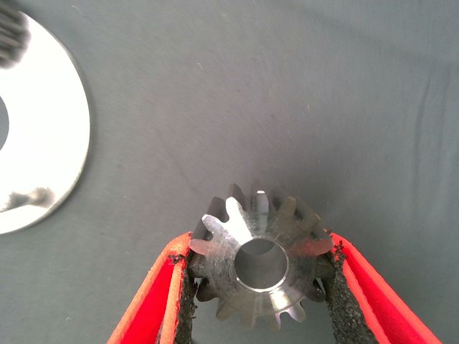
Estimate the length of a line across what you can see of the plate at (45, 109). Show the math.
Physical size ≈ 10.9 cm
Edges: (45, 29), (45, 217)
Size in pixels = 217 - 29 = 188 px
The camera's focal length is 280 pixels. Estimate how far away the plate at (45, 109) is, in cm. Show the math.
Distance from the camera = focal length × physical size / size in pixels = 280 × 10.9 / 188 = 16.2 cm
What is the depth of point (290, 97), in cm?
16.3
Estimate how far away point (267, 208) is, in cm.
7.7
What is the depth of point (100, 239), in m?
0.17
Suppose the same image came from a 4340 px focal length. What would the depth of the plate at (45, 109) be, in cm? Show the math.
Distance from the camera = focal length × physical size / size in pixels = 4340 × 10.9 / 188 = 251.6 cm
